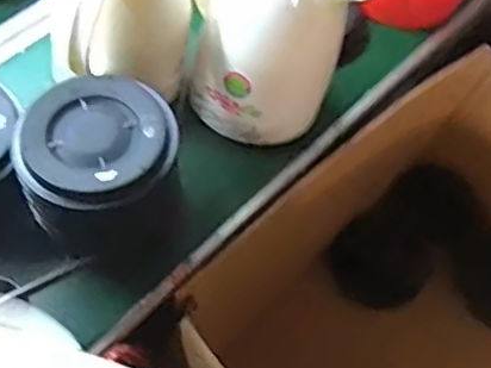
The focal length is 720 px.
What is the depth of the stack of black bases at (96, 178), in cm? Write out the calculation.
Endpoints: (101, 75), (102, 260)
Physical span: about 17.6 cm
Span in pixels = sqrt((102 - 101)^2 + (260 - 75)^2) = 185 px
Depth = focal length * physical span / span in pixels = 720 * 17.6 / 185 = 68.5 cm
